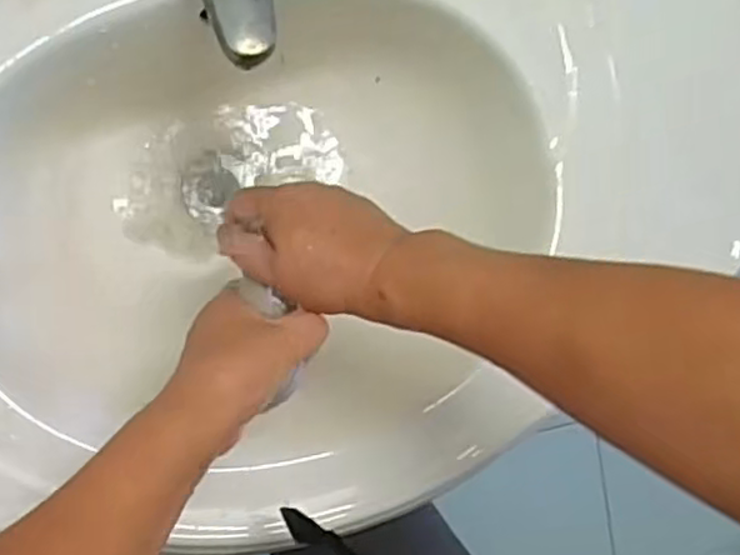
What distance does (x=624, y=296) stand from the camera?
13.11 inches

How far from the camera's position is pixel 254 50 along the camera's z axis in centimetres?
47.6

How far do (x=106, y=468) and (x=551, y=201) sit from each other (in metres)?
0.382

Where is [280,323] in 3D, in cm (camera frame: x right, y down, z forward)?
(-5.0, 2.5, 43.3)

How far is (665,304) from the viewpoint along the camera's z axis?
32.1 cm

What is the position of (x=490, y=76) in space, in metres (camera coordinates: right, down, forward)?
(0.077, -0.135, 0.611)

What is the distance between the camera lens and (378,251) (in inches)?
16.83

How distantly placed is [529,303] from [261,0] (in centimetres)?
24.3

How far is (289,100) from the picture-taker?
0.653m

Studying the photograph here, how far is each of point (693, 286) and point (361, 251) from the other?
16.2cm

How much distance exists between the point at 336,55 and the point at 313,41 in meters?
0.021

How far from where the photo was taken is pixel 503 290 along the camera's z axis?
0.374 meters

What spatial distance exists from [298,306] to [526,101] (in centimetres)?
25.2

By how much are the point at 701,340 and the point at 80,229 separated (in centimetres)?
44.4

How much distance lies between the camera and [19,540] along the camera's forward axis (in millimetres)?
297

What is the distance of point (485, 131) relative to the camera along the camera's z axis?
624 millimetres

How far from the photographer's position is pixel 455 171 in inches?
25.26

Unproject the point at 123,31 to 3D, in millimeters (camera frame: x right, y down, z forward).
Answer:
(-161, -156, 523)
